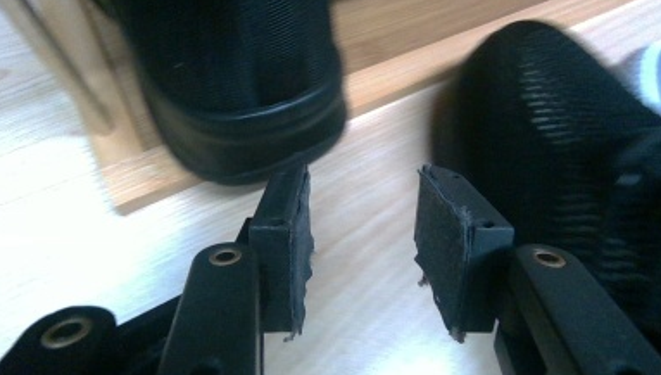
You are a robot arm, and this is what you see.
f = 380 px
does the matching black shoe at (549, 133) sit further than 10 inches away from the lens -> no
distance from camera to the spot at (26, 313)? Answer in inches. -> 5.6 inches
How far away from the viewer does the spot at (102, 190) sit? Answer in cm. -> 16.7 centimetres
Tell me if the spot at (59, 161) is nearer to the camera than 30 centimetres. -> yes
